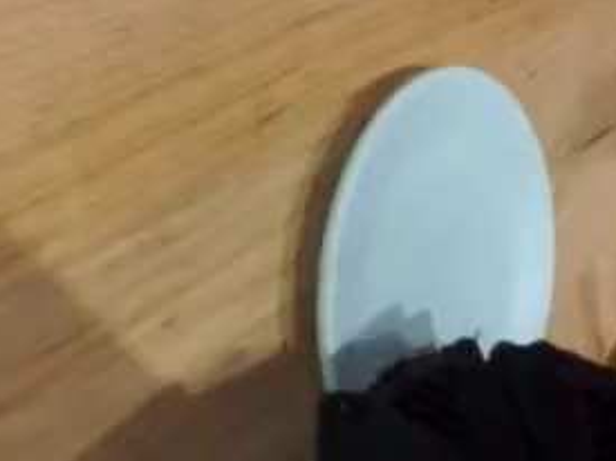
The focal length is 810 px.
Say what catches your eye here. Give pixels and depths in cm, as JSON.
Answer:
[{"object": "light blue plate", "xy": [442, 224], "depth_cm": 22.1}]

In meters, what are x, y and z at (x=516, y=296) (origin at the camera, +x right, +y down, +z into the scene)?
(0.064, 0.021, 0.252)

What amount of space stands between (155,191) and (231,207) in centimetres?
2.0

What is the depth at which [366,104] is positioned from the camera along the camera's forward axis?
202 mm

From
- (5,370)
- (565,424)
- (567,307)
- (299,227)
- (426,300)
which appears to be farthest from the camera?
(567,307)

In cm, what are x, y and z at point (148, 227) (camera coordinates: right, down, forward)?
(-3.0, -0.1, 15.4)

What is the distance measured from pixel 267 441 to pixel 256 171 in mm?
61

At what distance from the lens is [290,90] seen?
0.595ft

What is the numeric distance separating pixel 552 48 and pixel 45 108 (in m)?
0.19

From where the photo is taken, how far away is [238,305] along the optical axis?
0.17m

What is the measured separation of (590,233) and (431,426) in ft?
0.58

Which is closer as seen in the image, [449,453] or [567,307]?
[449,453]

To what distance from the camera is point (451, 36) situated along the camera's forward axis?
229 millimetres

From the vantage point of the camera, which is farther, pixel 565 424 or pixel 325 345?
pixel 325 345

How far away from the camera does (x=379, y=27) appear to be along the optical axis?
0.672 feet

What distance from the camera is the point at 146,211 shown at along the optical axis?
0.502 ft

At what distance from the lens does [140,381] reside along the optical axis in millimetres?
153

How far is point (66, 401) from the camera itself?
14.1 centimetres
